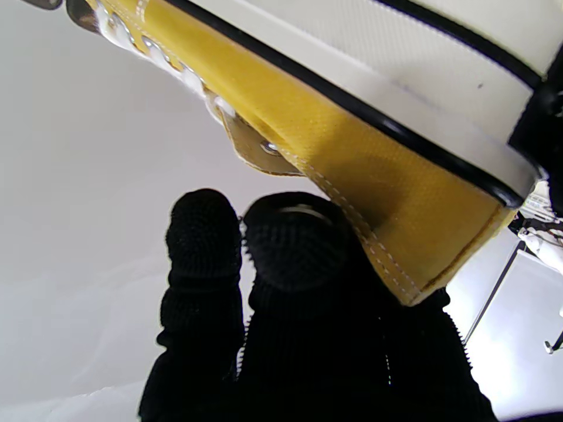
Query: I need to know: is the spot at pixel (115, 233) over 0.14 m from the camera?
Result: yep
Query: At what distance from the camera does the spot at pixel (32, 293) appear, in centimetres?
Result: around 28.5 cm
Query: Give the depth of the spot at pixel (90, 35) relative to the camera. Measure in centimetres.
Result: around 25.3 cm
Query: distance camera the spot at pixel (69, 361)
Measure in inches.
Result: around 12.7 in
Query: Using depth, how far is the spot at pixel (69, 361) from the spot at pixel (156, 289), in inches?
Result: around 3.7 in
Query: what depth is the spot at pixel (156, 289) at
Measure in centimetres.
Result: around 35.9 cm
